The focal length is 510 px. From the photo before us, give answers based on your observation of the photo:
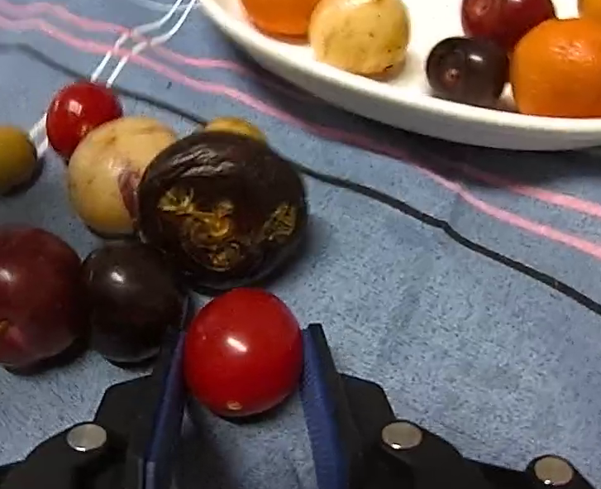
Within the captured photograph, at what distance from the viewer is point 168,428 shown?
0.089m

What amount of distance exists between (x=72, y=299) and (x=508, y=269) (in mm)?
122

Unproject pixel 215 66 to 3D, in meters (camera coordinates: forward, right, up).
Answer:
(0.207, -0.036, 0.076)

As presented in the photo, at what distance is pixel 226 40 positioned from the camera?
0.711 feet

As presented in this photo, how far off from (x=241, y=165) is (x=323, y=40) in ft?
0.249

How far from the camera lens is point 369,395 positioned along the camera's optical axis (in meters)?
0.097

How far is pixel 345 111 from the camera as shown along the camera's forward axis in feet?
0.600

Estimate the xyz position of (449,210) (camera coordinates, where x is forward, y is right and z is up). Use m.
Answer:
(0.154, 0.047, 0.010)

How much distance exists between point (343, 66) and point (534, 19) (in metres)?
0.079

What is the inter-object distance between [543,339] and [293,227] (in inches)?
3.05

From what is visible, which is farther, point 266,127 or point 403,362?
point 266,127

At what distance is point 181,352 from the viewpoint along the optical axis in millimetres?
113

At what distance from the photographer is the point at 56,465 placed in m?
0.067

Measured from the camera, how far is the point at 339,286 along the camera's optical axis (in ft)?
0.471

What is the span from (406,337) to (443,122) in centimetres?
6.3

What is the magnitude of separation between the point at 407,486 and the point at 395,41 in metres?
0.151

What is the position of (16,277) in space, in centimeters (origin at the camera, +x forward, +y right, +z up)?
(11.2, -7.0, -0.9)

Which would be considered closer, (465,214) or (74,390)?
(74,390)

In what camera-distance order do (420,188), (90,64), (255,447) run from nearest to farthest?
(255,447)
(420,188)
(90,64)

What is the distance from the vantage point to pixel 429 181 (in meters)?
0.161

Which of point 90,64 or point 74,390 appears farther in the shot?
point 90,64

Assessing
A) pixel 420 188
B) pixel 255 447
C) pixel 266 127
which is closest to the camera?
pixel 255 447

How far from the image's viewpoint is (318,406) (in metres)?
0.095
